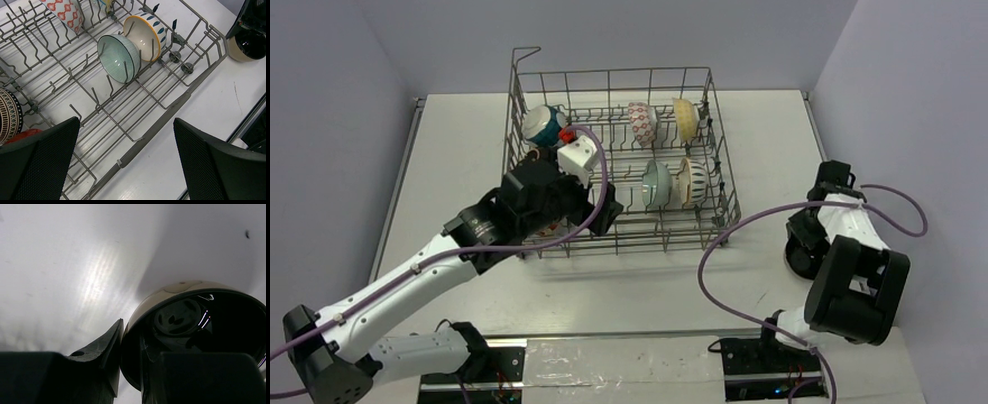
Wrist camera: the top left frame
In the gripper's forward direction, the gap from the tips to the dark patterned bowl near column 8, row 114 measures 7.6 cm.
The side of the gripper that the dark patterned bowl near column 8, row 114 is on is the left.
